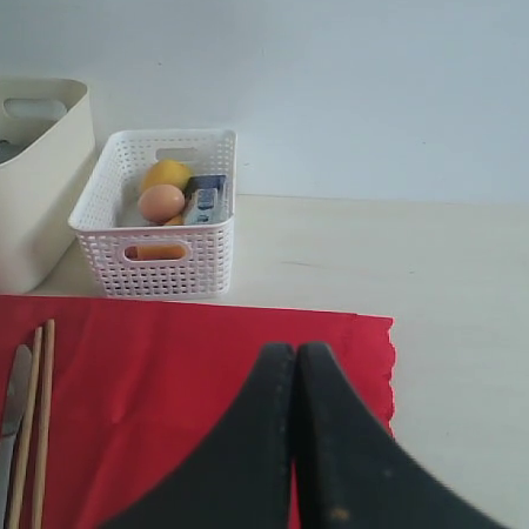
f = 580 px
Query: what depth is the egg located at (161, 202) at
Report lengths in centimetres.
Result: ~62.4 cm
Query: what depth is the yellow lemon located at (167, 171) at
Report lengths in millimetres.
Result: ~665 mm
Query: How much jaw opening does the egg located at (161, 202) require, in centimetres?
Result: ~5.1 cm
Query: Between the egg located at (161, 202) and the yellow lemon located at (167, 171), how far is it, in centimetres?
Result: ~5.6 cm
